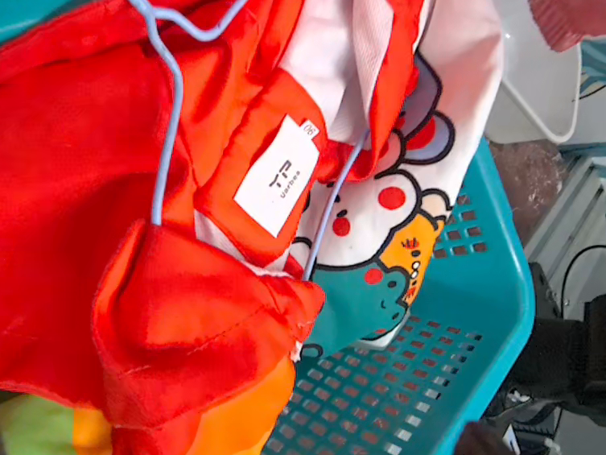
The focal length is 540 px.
point (x=394, y=70) depth = 29 centimeters
depth reading for point (x=334, y=122) = 29 centimeters
point (x=554, y=270) ↔ point (x=435, y=267) distance = 30 centimeters
